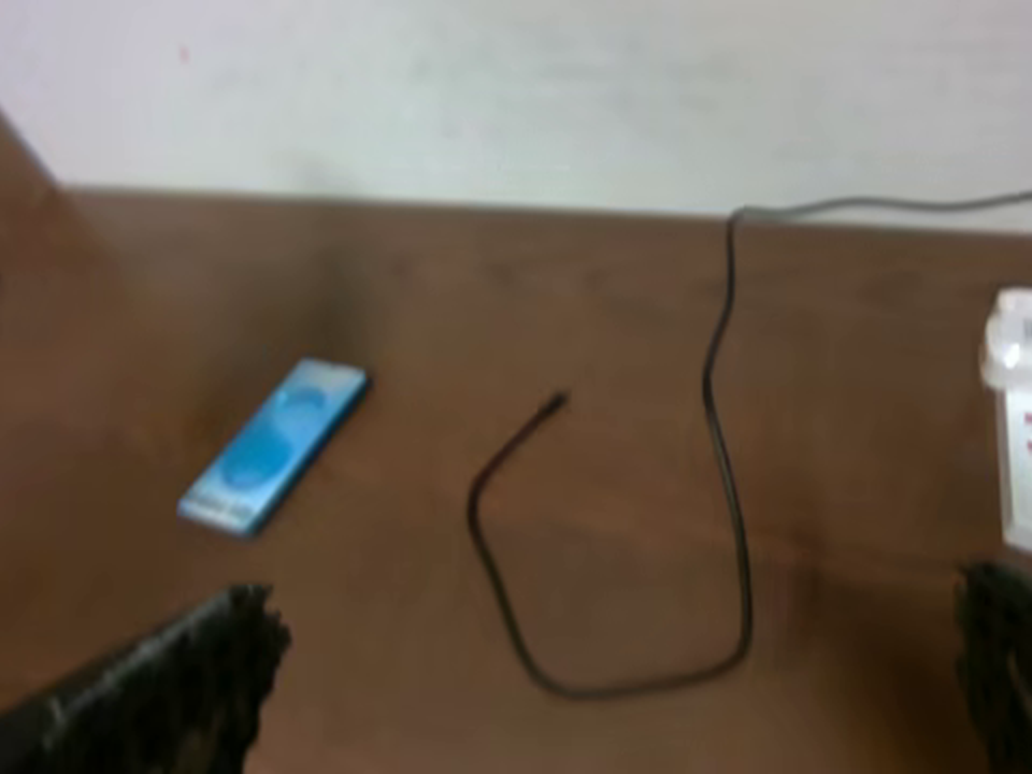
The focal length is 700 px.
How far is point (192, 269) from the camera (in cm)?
74.3
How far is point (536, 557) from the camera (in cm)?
44.5
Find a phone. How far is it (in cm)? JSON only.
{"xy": [235, 493], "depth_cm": 50.7}
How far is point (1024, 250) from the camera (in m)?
0.572
